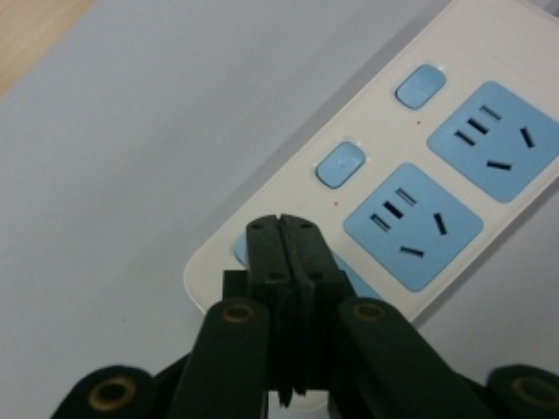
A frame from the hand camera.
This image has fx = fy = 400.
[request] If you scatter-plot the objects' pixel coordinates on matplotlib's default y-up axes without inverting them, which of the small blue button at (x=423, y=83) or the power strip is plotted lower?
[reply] The small blue button
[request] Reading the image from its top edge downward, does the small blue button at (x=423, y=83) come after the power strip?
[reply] No
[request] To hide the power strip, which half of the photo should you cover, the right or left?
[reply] Right
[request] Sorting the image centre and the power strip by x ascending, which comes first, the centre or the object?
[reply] The centre
